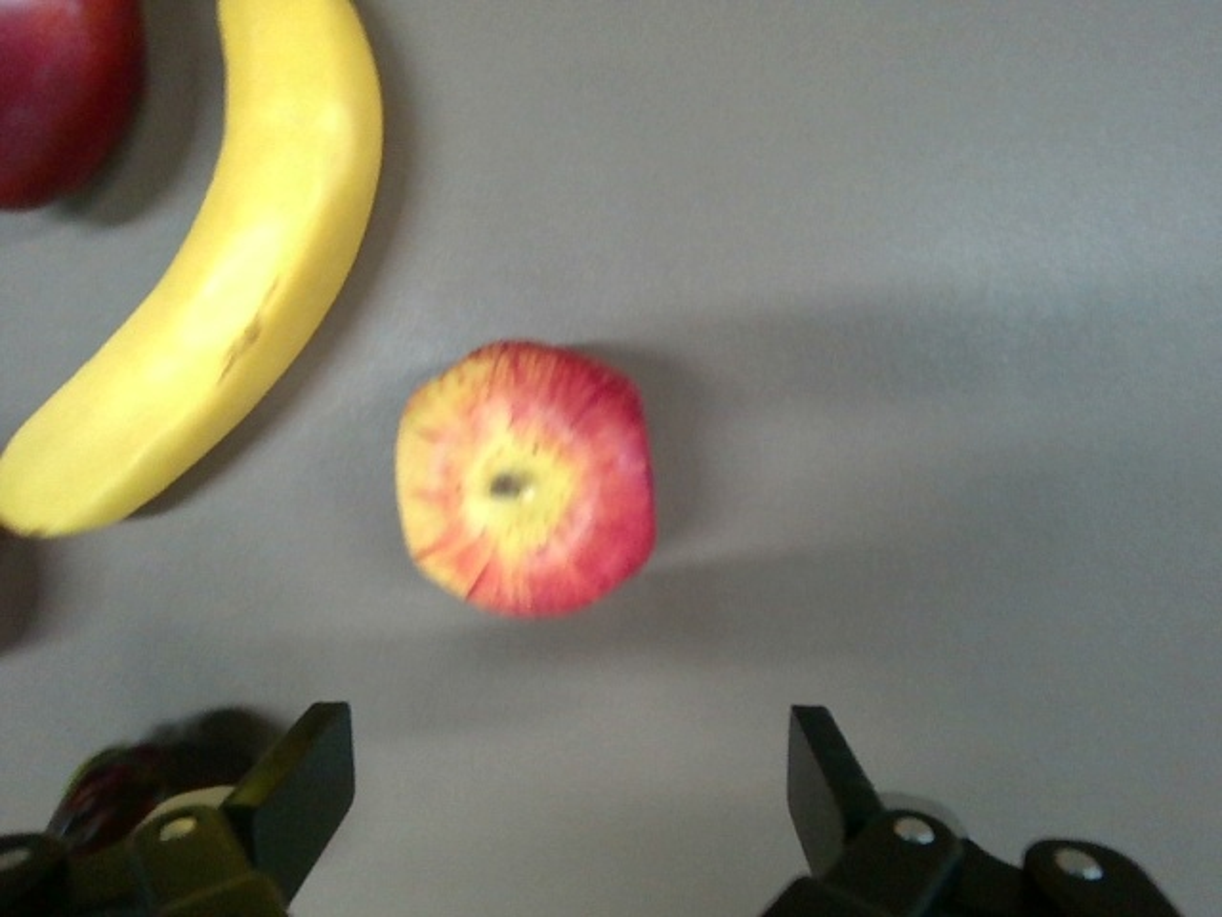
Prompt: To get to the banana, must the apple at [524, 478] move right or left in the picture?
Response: Left

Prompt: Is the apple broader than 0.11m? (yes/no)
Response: No

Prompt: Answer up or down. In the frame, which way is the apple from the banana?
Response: Down

